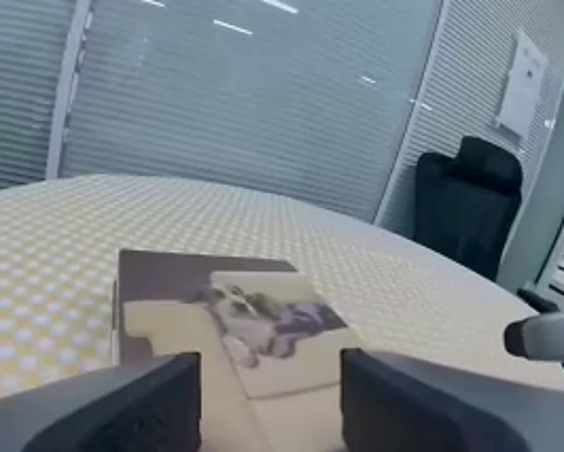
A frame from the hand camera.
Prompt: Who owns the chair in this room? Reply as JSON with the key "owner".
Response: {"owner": "cannot tell from the photo"}

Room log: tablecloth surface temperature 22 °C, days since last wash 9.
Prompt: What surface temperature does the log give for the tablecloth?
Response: The log gives a surface temperature of 22 °C.

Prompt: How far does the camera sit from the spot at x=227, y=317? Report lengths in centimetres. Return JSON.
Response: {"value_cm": 21.5}

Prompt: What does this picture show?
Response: A gripper reaches toward a flat, box-like item with a picture of an animal on it, on a table with a dotted cloth, in a room with blinds and an office chair.

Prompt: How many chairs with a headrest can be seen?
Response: Just one

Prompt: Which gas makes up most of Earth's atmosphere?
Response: Nitrogen makes up most of Earth's atmosphere.

